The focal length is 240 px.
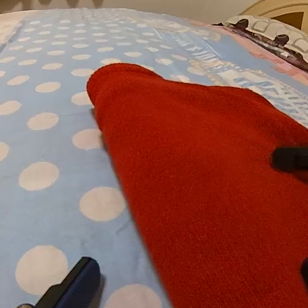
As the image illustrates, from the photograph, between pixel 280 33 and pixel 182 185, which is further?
pixel 280 33

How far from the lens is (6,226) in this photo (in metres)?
0.121

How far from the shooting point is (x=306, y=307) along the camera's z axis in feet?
0.239

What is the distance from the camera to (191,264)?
0.337ft

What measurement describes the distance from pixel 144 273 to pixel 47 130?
0.148 m

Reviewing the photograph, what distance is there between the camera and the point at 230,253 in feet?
0.334

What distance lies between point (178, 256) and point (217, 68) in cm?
41.5

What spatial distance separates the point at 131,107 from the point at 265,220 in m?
0.131

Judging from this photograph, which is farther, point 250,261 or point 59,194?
point 59,194

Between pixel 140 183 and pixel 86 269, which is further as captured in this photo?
pixel 140 183

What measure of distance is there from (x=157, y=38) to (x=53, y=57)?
28.2 cm

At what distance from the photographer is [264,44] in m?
0.928

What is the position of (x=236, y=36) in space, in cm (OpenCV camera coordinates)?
(34.1, -54.4, 94.6)

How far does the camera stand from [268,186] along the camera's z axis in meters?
0.139

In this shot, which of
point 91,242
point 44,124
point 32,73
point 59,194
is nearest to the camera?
point 91,242

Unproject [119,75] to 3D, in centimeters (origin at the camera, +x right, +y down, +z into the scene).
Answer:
(-3.6, -7.9, 23.1)

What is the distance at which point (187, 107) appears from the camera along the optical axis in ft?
0.683

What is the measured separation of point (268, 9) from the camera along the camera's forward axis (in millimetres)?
1215

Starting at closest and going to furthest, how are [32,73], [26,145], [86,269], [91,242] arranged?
1. [86,269]
2. [91,242]
3. [26,145]
4. [32,73]

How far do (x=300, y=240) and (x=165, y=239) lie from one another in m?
0.075

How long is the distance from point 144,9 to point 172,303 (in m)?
2.113

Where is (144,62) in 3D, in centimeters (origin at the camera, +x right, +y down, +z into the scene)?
(-2.0, -15.2, 38.0)

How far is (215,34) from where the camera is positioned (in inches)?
31.46
